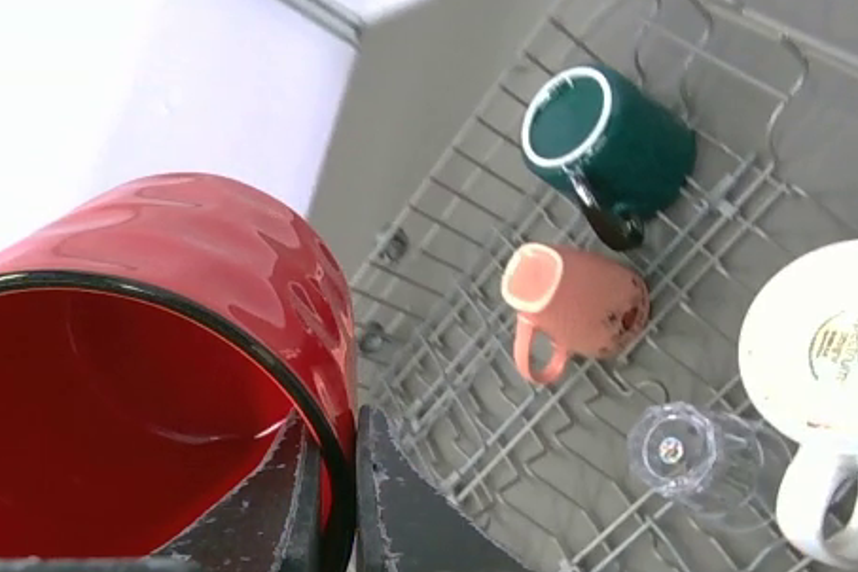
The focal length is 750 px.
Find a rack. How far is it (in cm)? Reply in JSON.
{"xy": [822, 150], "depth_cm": 44.5}
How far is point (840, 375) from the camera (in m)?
0.28
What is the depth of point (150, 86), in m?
0.88
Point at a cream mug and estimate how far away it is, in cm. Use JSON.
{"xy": [851, 336], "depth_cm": 28.5}
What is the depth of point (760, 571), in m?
0.40
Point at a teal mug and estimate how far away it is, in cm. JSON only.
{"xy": [599, 141], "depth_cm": 46.7}
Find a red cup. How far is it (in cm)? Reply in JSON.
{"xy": [65, 406], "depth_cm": 18.0}
